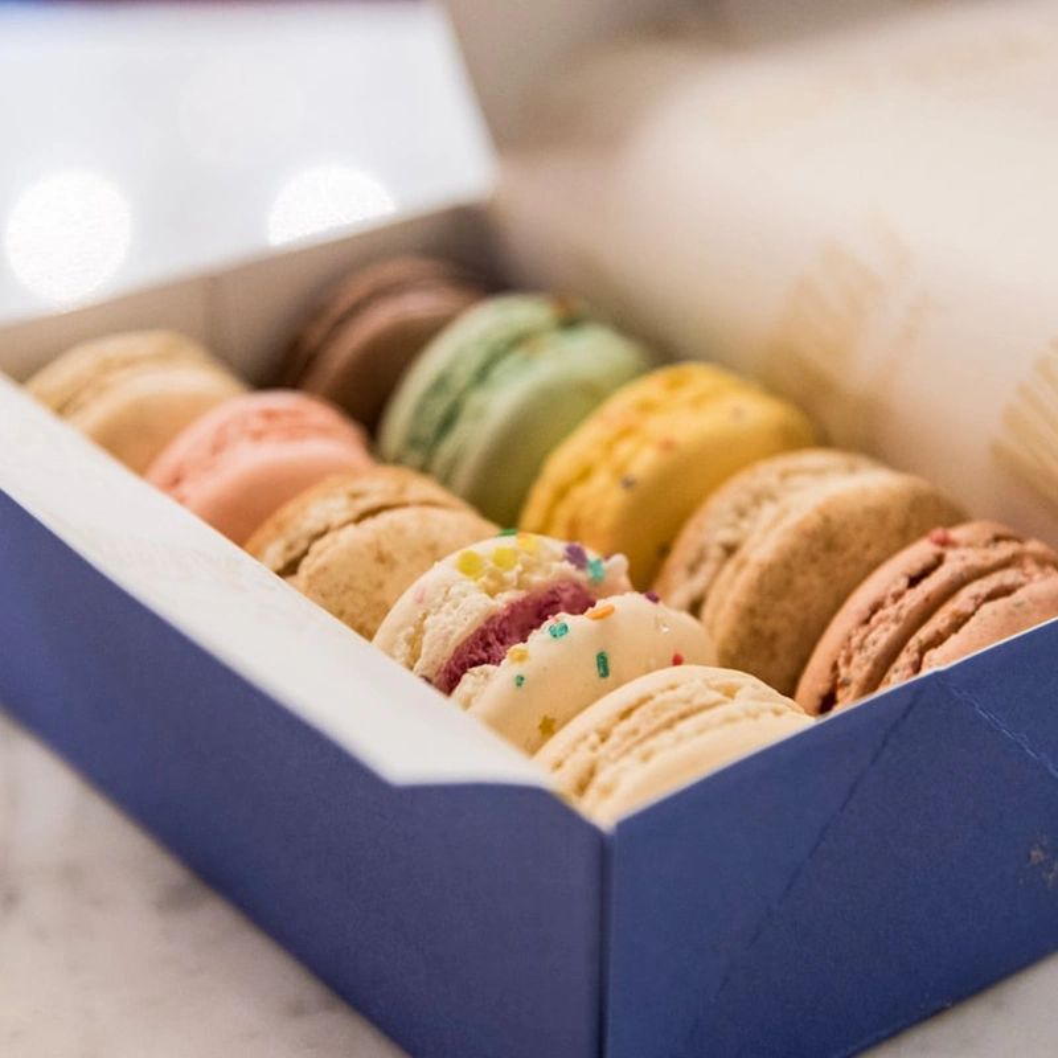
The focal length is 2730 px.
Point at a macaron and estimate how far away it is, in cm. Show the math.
Pixel: (792, 552)
Edge pixels: (697, 615), (911, 475)
Size in the image = sqrt((911 - 697)^2 + (615 - 475)^2) = 256 px
True size: about 3.9 cm
Distance from the camera = focal length * true size / size in the image = 2730 * 3.9 / 256 = 41.6 cm
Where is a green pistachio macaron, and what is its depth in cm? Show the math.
Pixel: (503, 397)
Edge pixels: (402, 463), (603, 325)
Size in the image = sqrt((603 - 402)^2 + (463 - 325)^2) = 244 px
True size: about 4.3 cm
Distance from the camera = focal length * true size / size in the image = 2730 * 4.3 / 244 = 48.1 cm
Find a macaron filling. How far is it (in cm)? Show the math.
Pixel: (511, 630)
Edge pixels: (433, 680), (582, 585)
Size in the image = sqrt((582 - 433)^2 + (680 - 585)^2) = 177 px
True size: about 2.5 cm
Distance from the camera = focal length * true size / size in the image = 2730 * 2.5 / 177 = 38.6 cm
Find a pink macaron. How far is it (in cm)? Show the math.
Pixel: (257, 456)
Edge pixels: (151, 483), (360, 427)
Size in the image = sqrt((360 - 151)^2 + (483 - 427)^2) = 216 px
True size: about 3.6 cm
Distance from the camera = focal length * true size / size in the image = 2730 * 3.6 / 216 = 45.5 cm
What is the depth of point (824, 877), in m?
0.35
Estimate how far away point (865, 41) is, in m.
0.49
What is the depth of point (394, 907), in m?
0.36
